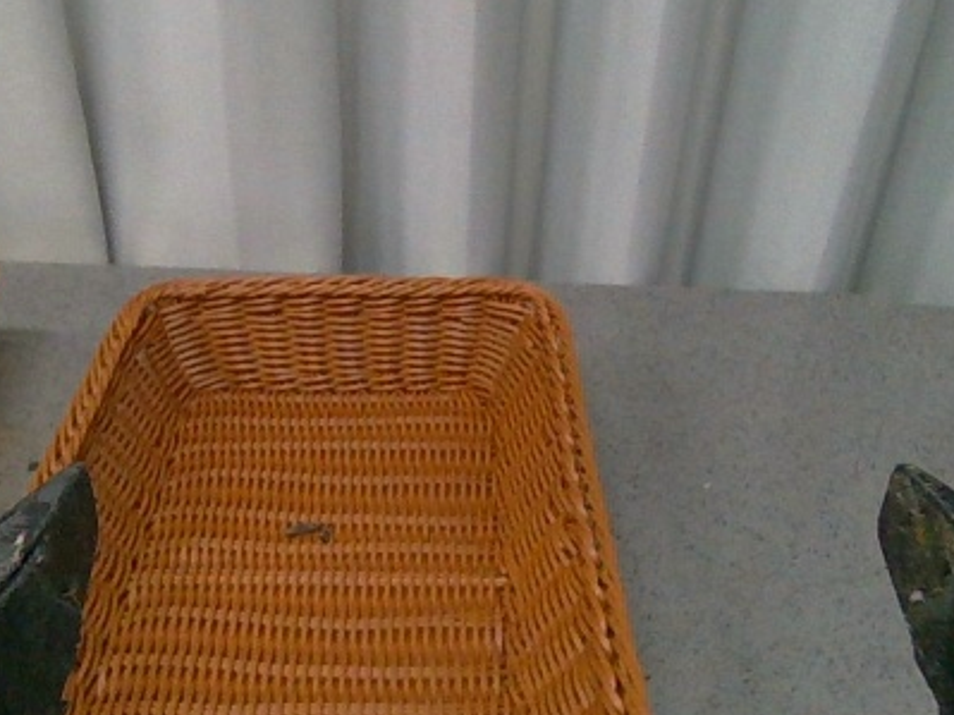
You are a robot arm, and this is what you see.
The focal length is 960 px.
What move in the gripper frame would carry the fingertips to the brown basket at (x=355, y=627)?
left by 2.4 cm, down by 26.5 cm, forward by 20.1 cm

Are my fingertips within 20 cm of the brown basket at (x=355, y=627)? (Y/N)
N

